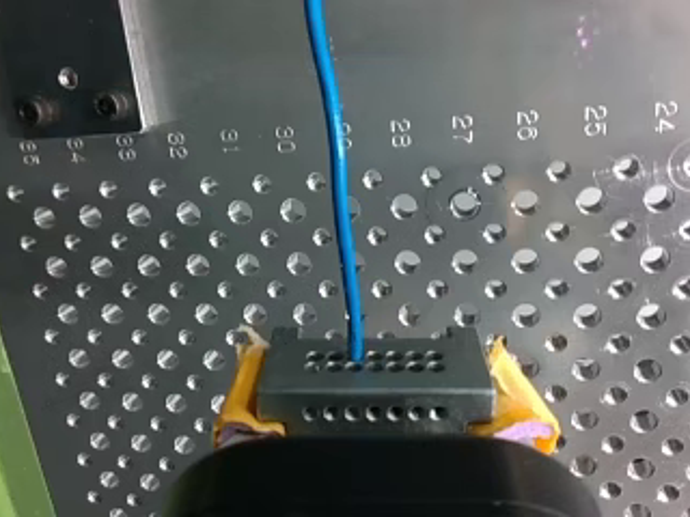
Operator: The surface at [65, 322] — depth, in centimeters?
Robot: approx. 27 cm
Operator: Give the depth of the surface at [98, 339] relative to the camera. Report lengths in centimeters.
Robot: approx. 27 cm
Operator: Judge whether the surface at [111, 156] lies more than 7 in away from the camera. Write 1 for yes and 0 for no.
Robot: 1
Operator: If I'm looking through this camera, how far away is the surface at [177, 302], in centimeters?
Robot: approx. 25 cm
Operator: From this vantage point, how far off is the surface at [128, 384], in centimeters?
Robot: approx. 27 cm
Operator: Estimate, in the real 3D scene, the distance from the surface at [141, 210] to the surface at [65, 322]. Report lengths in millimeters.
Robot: approx. 63 mm
